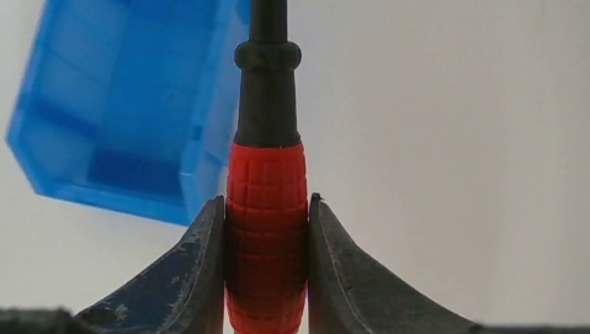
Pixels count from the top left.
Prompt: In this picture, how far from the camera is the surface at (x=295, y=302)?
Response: 13.7 cm

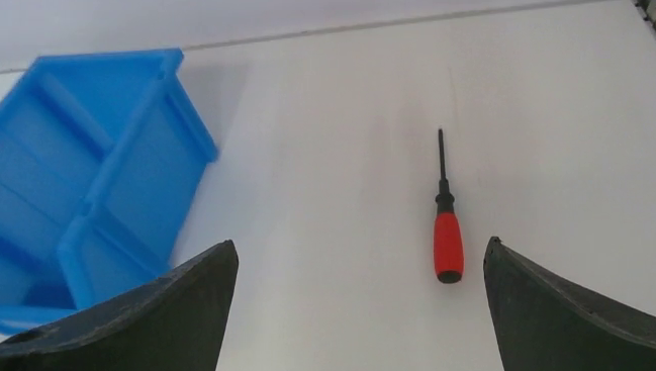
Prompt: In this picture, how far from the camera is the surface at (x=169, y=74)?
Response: 38.6 cm

